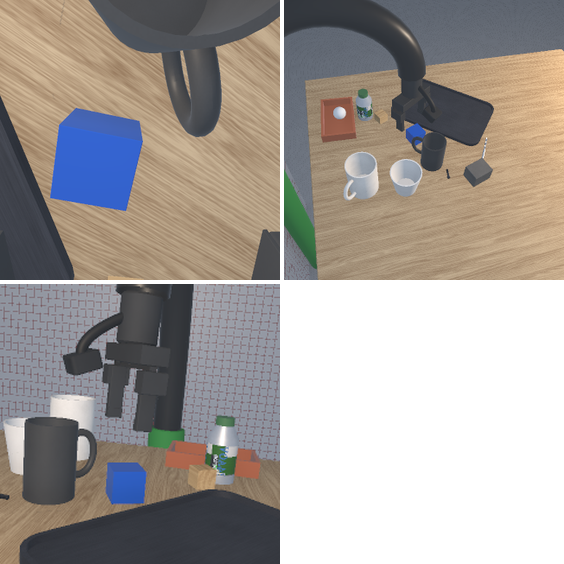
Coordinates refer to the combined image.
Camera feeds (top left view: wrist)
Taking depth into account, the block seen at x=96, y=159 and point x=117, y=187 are 2 cm apart.
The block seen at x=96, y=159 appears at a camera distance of 13 cm.
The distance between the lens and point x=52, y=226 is 19 cm.
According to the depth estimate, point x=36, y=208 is 17 cm from the camera.
